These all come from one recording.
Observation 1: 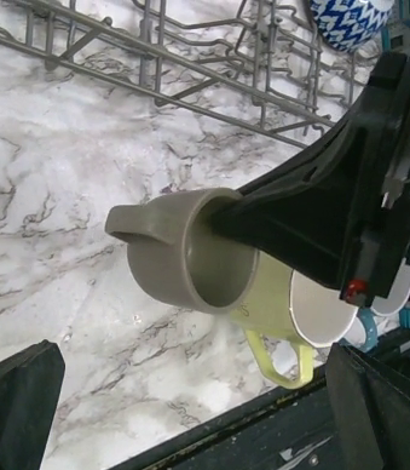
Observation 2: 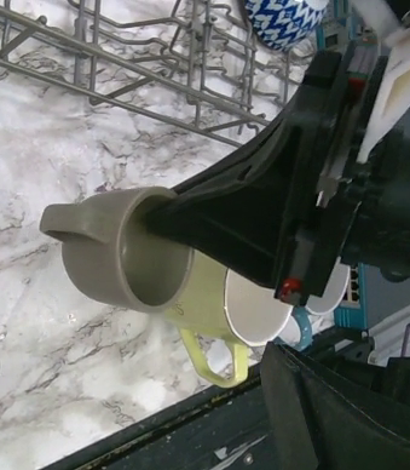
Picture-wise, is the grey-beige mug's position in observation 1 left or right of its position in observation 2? right
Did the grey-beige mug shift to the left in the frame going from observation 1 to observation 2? yes
